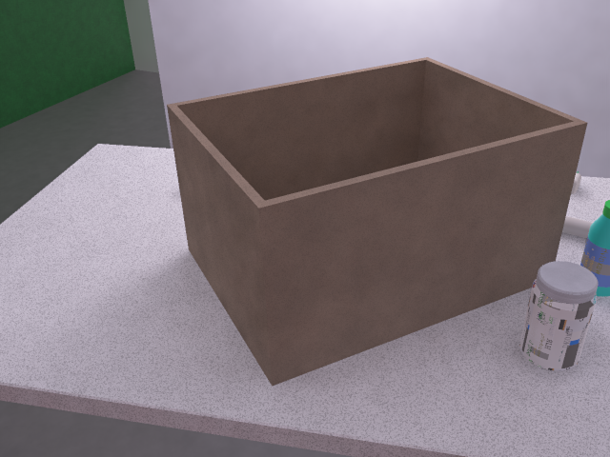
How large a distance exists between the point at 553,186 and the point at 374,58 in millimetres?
742

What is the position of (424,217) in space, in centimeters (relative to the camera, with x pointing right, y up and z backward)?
(12.5, 1.1, -63.7)

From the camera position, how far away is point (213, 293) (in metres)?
0.79

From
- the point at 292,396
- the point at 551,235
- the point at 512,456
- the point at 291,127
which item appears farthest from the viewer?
the point at 291,127

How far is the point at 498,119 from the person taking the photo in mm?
796

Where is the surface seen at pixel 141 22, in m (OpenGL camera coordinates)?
(-1.216, 1.536, -4.536)

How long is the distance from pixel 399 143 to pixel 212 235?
0.37 metres

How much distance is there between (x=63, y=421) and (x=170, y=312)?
1.27m

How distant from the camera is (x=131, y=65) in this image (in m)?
4.73

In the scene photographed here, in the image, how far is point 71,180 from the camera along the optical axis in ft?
3.55

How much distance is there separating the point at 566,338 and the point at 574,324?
0.02m

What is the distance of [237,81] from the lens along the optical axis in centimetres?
145.6

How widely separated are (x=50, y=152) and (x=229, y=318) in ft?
10.11

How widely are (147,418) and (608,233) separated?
570mm

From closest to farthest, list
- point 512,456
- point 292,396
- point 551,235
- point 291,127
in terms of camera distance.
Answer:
point 512,456, point 292,396, point 551,235, point 291,127

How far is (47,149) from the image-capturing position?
3.51m

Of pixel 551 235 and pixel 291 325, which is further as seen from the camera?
pixel 551 235

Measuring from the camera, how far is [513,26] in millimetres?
1266

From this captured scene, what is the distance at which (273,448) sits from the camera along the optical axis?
1.71m

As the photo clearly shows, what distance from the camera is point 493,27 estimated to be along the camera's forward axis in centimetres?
127.5

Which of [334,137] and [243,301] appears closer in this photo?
[243,301]

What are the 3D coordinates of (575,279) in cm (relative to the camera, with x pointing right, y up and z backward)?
(27.5, -5.2, -62.1)

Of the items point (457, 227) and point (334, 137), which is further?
point (334, 137)
